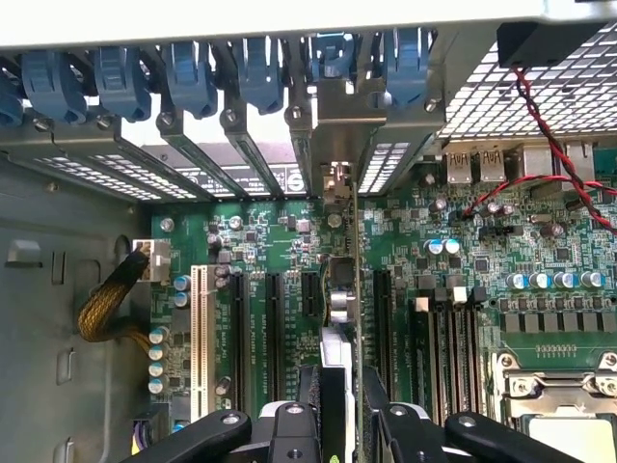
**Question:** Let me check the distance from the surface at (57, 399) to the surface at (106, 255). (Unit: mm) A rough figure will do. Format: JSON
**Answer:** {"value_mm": 71}

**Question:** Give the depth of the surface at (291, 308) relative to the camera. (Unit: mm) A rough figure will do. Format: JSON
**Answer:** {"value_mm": 221}

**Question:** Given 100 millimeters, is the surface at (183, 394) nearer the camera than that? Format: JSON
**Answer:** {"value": false}

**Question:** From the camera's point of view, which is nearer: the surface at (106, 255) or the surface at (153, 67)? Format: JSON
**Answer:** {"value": "surface at (153, 67)"}

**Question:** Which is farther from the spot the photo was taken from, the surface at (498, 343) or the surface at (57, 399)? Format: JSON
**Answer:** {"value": "surface at (498, 343)"}

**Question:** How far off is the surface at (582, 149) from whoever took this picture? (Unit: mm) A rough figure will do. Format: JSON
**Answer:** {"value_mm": 190}

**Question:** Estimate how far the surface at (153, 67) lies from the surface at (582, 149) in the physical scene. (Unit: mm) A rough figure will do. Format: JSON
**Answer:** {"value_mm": 201}

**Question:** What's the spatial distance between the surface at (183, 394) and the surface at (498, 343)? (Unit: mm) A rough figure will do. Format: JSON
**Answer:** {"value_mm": 182}

